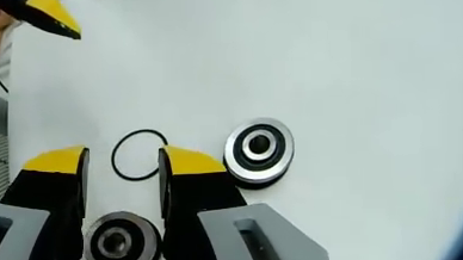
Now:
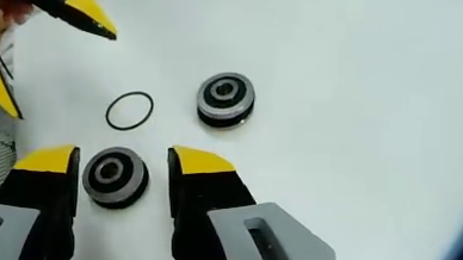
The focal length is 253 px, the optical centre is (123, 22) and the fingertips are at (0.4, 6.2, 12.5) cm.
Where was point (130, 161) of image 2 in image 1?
[139, 230]
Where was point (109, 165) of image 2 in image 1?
[114, 235]
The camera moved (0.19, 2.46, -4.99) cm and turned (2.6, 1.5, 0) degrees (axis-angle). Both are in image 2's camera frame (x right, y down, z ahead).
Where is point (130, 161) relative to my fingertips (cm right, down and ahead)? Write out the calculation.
In image 1: (139, 230)
Lens distortion: too large to triangulate
Estimated depth ≈ 14.2 cm
Right of the camera ≈ 0.4 cm
Down from the camera ≈ 8.7 cm
Offset = (right, down, depth) - fingertips = (0.4, 8.7, 14.2) - (0.4, 6.2, 12.5) = (0.0, 2.5, 1.7) cm
Between the fingers? no
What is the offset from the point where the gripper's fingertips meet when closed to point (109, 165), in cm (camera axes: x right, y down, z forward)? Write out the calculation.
In image 1: (114, 235)
Lens distortion: too large to triangulate
Estimated depth ≈ 14.4 cm
Right of the camera ≈ -0.9 cm
Down from the camera ≈ 9.1 cm
Offset = (right, down, depth) - fingertips = (-0.9, 9.1, 14.4) - (0.4, 6.2, 12.5) = (-1.3, 2.9, 1.9) cm
Between the fingers? no
